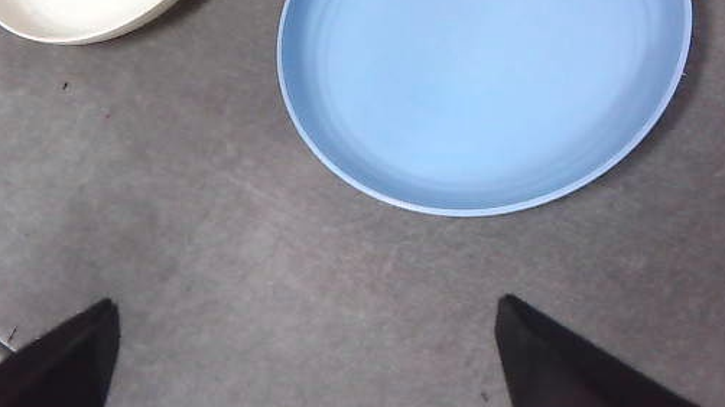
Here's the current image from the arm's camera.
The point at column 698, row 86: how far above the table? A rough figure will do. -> 0 cm
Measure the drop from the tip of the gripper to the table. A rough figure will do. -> 20 cm
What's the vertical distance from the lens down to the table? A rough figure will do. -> 32 cm
